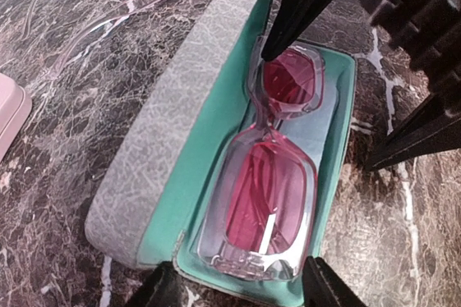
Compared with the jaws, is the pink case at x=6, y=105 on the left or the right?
Left, no doubt.

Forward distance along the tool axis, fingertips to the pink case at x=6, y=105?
Around 8.0 cm to go.

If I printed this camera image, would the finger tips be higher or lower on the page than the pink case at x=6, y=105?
In the camera image, the finger tips appear lower than the pink case at x=6, y=105.

